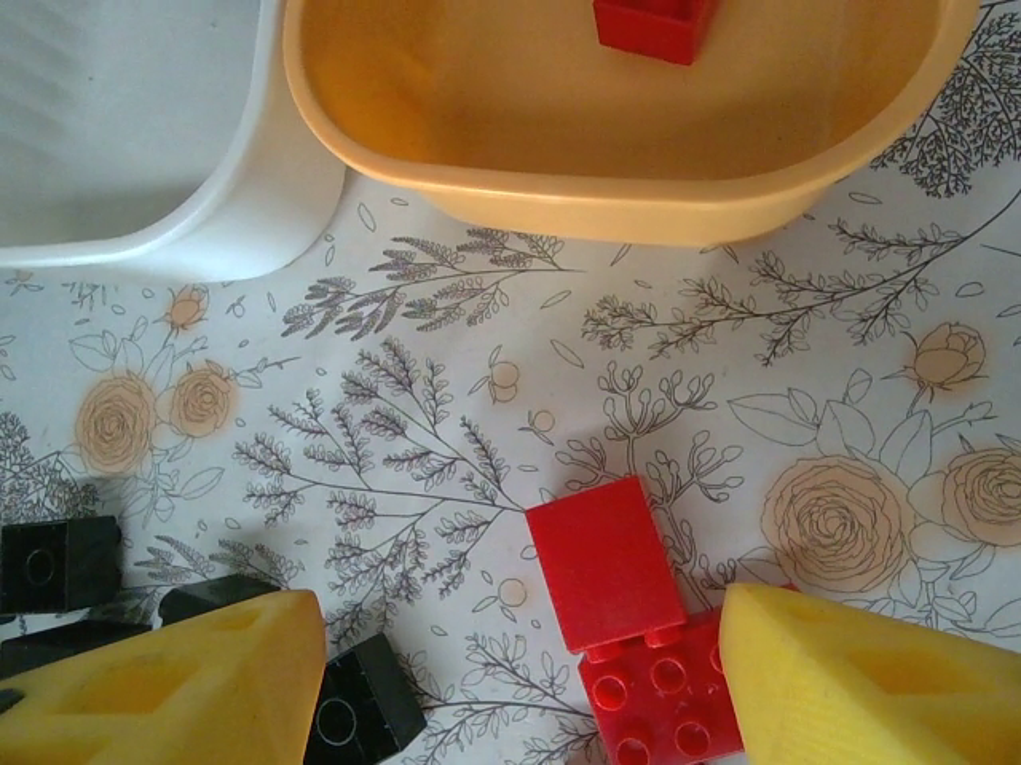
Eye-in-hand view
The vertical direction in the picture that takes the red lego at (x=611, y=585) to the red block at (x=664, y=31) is up.
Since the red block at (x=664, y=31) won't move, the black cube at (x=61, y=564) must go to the right in the image to meet it.
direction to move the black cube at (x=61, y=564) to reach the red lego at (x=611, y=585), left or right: right
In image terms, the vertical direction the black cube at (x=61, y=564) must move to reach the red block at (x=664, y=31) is up.
